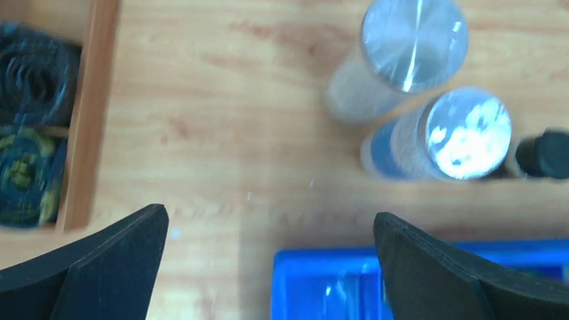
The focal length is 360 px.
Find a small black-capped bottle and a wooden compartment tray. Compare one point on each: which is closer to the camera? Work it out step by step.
Small black-capped bottle: pixel (549, 155), depth ≈ 27.5 cm
Wooden compartment tray: pixel (89, 131), depth ≈ 33.9 cm
Comparison: 27.5 < 33.9
Closer: small black-capped bottle
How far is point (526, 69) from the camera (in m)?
0.388
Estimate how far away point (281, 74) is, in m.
0.377
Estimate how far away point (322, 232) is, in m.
0.369
